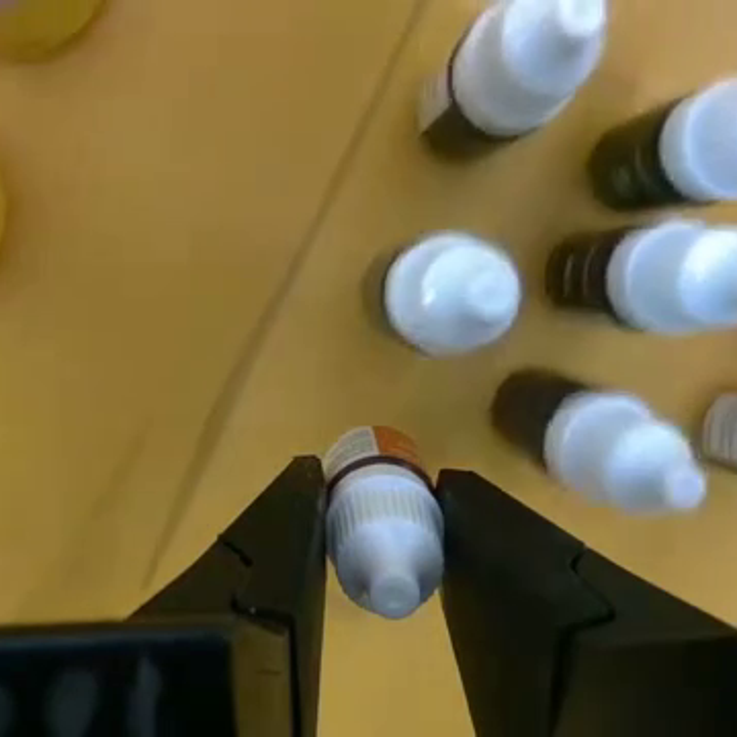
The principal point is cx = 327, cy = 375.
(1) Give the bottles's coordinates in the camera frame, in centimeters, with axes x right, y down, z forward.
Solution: 4.4, 1.0, 9.5
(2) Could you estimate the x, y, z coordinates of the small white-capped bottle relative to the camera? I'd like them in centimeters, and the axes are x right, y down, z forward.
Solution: 0.7, 2.0, 8.9
